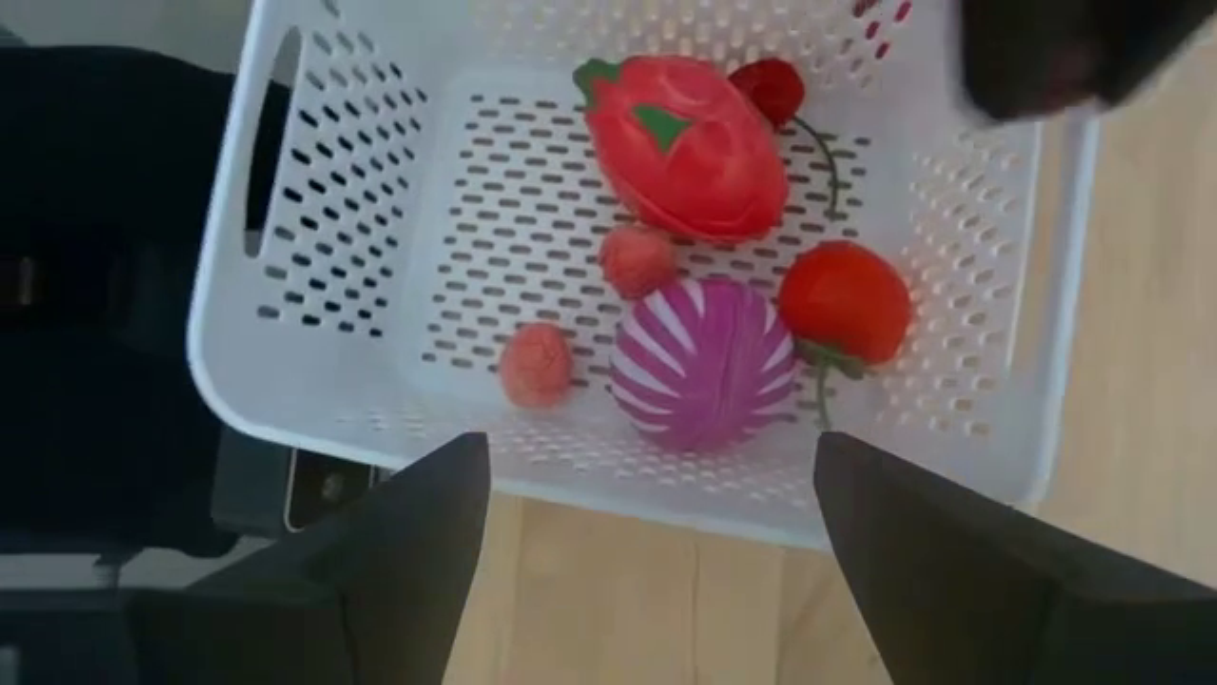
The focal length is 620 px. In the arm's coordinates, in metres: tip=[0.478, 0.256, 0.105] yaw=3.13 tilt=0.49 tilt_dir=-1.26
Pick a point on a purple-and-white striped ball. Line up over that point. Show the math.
Purple-and-white striped ball: pixel (702, 362)
Spot straight below the gripper: (679, 437)
Error right in the image ≈ 0.007 m
Error up in the image ≈ 0.021 m
Image right, in the arm's axes = (cos(yaw), sin(yaw)) = (cos(3.13), sin(3.13)) = (-1.000, 0.012)
Image up, in the arm's axes = (-sin(yaw), cos(yaw)) = (-0.012, -1.000)
Move = error right × image right + error up × image up = 0.007 × (-1.000, 0.012) + 0.021 × (-0.012, -1.000) = (-0.007, -0.021) m
Target = tip + move = (0.478, 0.256) + (-0.007, -0.021) = (0.471, 0.235) m
Length of the move = √((-0.007)² + (-0.021)²) = 0.022 m
Lined up already (within 0.02 m)? 0.022 ≥ 0.02, so no
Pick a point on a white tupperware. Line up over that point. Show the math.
White tupperware: pixel (989, 362)
Spot straight below the gripper: (679, 437)
Error right in the image ≈ 0.078 m
Error up in the image ≈ 0.019 m
Image right, in the arm's axes = (cos(yaw), sin(yaw)) = (cos(3.13), sin(3.13)) = (-1.000, 0.012)
Image up, in the arm's axes = (-sin(yaw), cos(yaw)) = (-0.012, -1.000)
Move = error right × image right + error up × image up = 0.078 × (-1.000, 0.012) + 0.019 × (-0.012, -1.000) = (-0.078, -0.018) m
Target = tip + move = (0.478, 0.256) + (-0.078, -0.018) = (0.400, 0.238) m
Length of the move = √((-0.078)² + (-0.018)²) = 0.080 m
Lined up already (within 0.02 m)? 0.080 ≥ 0.02, so no
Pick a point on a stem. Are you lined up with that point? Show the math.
Stem: pixel (833, 168)
Spot straight below the gripper: (679, 437)
Error right in the image ≈ 0.053 m
Error up in the image ≈ 0.093 m
Image right, in the arm's axes = (cos(yaw), sin(yaw)) = (cos(3.13), sin(3.13)) = (-1.000, 0.012)
Image up, in the arm's axes = (-sin(yaw), cos(yaw)) = (-0.012, -1.000)
Move = error right × image right + error up × image up = 0.053 × (-1.000, 0.012) + 0.093 × (-0.012, -1.000) = (-0.054, -0.092) m
Target = tip + move = (0.478, 0.256) + (-0.054, -0.092) = (0.424, 0.164) m
Length of the move = √((-0.054)² + (-0.092)²) = 0.107 m
Lined up (within 0.02 m)? 0.107 ≥ 0.02, so no
